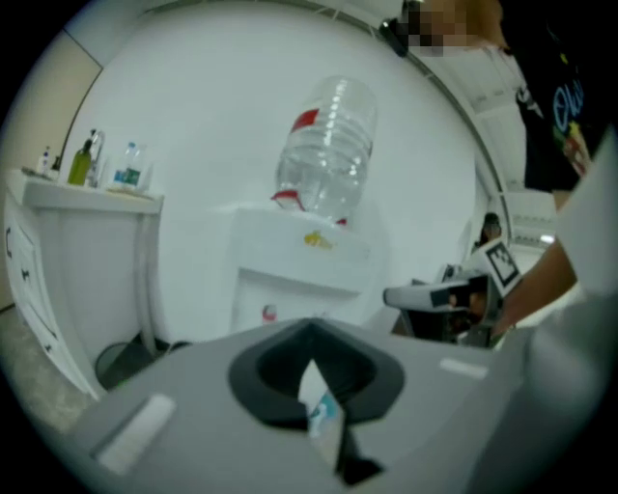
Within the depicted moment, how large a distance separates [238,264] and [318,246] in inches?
5.39

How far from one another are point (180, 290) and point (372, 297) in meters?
0.928

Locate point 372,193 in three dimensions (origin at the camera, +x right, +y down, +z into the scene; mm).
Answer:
(297, -258, 645)

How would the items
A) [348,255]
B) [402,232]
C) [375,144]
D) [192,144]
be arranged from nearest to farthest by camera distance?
[348,255]
[192,144]
[375,144]
[402,232]

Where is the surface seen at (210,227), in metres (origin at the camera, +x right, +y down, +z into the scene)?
(-0.376, -0.076, 0.488)

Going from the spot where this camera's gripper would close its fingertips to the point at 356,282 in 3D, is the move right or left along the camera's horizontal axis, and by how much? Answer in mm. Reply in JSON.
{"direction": "right", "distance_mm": 85}

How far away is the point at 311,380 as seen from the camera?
0.460 metres

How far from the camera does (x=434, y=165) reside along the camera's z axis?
0.753 meters

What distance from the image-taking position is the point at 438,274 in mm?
901

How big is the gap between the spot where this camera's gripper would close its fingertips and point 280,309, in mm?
201

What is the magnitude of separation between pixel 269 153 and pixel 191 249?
0.486 metres

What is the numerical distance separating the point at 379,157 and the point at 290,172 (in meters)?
0.595

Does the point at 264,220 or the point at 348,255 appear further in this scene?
the point at 348,255

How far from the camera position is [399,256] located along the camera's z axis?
2.441 ft

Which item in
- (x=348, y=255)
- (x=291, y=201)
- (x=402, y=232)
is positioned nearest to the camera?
(x=348, y=255)

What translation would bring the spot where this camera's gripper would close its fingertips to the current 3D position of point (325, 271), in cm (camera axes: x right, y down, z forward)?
(2.0, -0.9, 14.9)

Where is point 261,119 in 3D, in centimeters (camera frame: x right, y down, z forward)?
(-20.3, -53.1, 47.0)

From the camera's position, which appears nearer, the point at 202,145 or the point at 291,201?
the point at 291,201

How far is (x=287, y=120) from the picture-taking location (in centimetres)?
49.9

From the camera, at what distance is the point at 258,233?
0.225 m

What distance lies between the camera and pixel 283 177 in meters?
0.315

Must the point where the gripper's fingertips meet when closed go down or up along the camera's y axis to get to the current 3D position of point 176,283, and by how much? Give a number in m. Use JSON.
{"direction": "down", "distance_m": 0.098}

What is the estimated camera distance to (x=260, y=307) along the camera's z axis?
0.875ft

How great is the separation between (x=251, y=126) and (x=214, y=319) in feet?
2.727

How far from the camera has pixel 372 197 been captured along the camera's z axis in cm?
64.8

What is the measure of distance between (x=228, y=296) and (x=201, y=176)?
1.658 ft

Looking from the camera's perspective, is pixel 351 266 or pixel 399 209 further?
pixel 399 209
